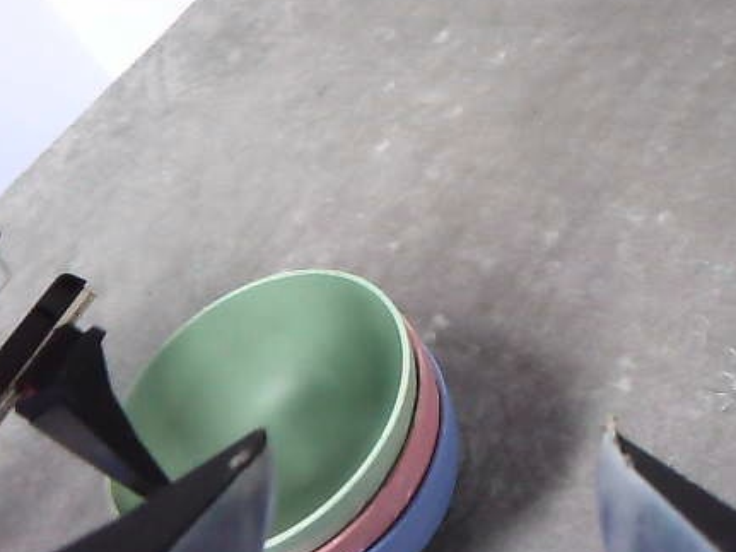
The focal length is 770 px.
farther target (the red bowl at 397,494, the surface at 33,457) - The surface at 33,457
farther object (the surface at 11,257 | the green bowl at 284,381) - The surface at 11,257
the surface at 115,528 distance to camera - 9.5 centimetres
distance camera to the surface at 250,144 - 71.0 centimetres
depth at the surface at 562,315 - 44.0 centimetres
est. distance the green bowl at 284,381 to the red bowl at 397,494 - 12.7 centimetres
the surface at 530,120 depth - 56.4 centimetres
